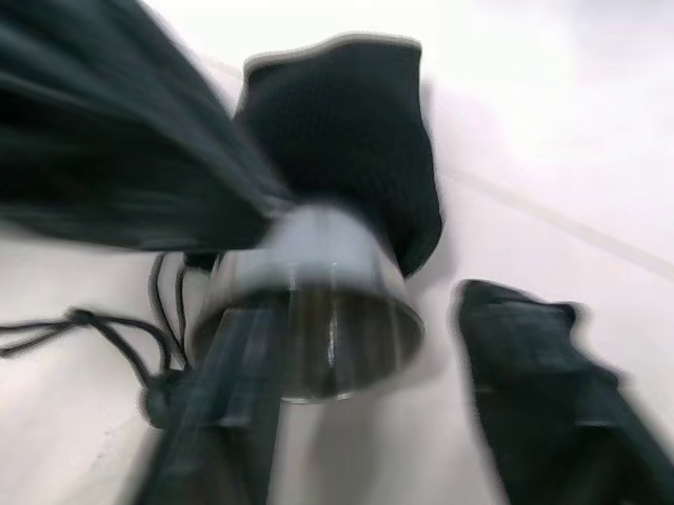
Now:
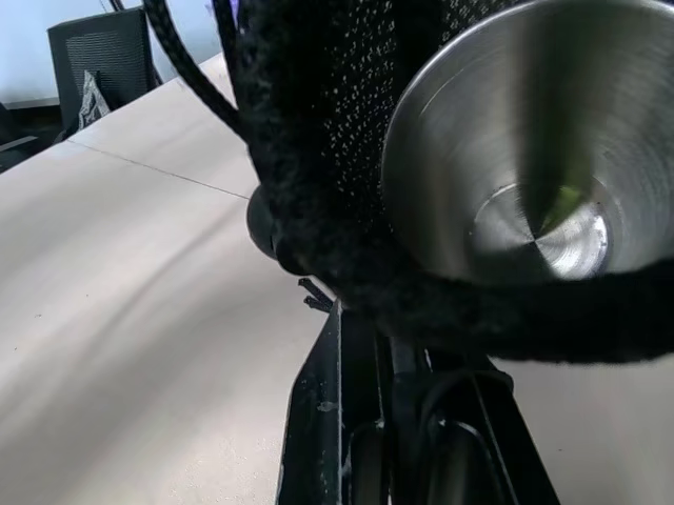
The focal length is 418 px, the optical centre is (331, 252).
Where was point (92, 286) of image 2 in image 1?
out of view
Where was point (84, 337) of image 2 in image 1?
out of view
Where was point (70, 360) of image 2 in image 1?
out of view
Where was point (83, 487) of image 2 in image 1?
out of view
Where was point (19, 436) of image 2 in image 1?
out of view
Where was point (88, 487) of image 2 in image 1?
out of view
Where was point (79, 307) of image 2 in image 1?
out of view
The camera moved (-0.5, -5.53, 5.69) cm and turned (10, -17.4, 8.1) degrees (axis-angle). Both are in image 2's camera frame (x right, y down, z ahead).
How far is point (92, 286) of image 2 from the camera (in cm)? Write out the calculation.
Match in image 1: out of view, so can't triangulate
Depth by eye ≈ 28.7 cm
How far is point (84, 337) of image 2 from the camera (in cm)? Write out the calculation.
Match in image 1: out of view, so can't triangulate
Depth by eye ≈ 24.6 cm
